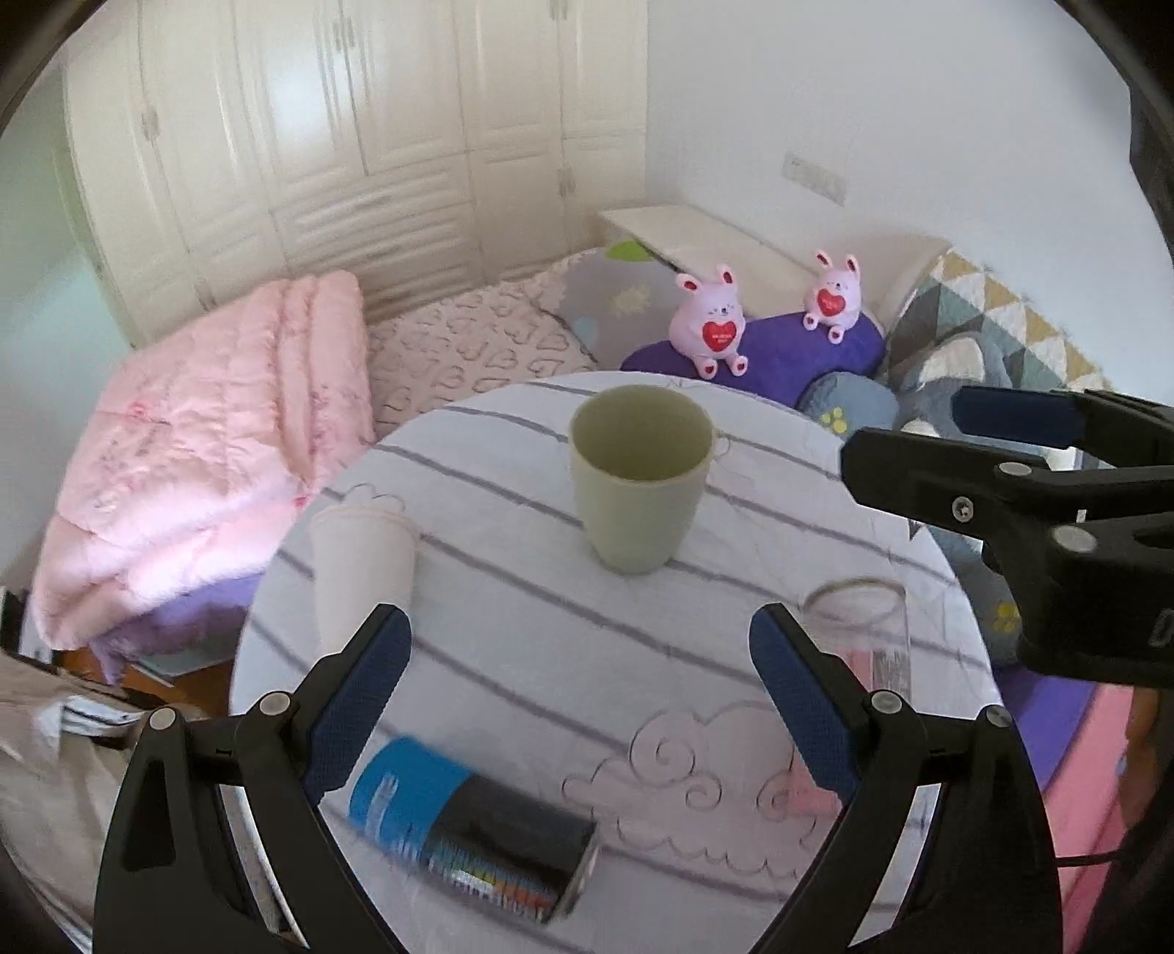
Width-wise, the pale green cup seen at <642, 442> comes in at 6.7 cm.
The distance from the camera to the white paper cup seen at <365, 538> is 23.2 cm.
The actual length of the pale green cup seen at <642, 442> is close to 11.2 cm.
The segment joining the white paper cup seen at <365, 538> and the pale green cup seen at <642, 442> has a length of 16.7 cm.
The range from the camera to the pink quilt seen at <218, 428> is 64.2 cm.
